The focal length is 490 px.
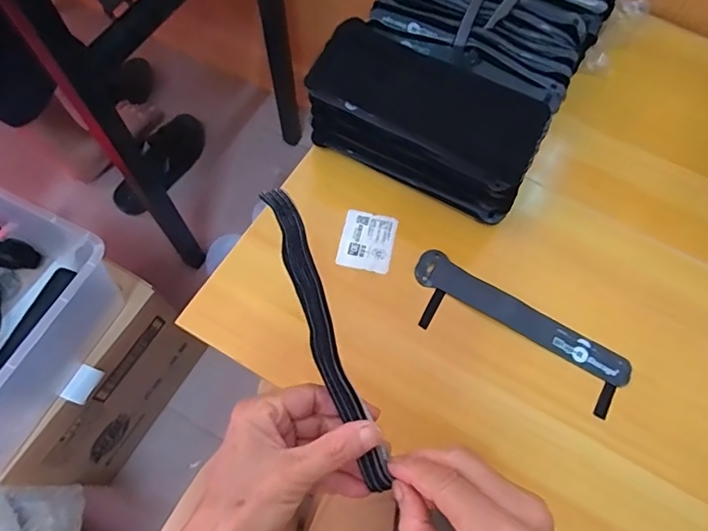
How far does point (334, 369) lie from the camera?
0.291 metres

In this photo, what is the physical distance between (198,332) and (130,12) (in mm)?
399

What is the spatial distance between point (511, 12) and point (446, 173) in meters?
0.174

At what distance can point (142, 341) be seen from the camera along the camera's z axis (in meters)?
0.712

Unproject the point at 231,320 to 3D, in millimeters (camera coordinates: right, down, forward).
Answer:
(-114, 51, 467)

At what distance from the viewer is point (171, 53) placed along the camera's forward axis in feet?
3.817

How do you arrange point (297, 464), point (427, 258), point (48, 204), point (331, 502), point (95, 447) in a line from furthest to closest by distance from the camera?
1. point (48, 204)
2. point (95, 447)
3. point (331, 502)
4. point (427, 258)
5. point (297, 464)

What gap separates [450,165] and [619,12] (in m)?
0.331

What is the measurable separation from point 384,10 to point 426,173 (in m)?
0.168

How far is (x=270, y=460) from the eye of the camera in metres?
0.263

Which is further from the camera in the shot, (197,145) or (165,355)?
(197,145)

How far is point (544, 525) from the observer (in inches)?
9.01

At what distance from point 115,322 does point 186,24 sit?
79.1 centimetres

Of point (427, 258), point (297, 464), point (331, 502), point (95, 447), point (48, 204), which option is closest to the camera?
point (297, 464)

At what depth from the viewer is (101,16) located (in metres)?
0.559

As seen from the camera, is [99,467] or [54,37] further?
[99,467]

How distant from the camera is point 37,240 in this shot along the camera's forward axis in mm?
703

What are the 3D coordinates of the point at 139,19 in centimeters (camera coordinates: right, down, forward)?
(-25.5, -29.2, 59.4)

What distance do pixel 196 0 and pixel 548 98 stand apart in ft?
3.127

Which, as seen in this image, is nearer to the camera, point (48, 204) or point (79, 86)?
point (79, 86)

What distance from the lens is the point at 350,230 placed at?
18.37 inches

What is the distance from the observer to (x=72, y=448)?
685 millimetres

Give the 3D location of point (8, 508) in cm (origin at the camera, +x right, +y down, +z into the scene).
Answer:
(-46.0, 32.4, 67.2)
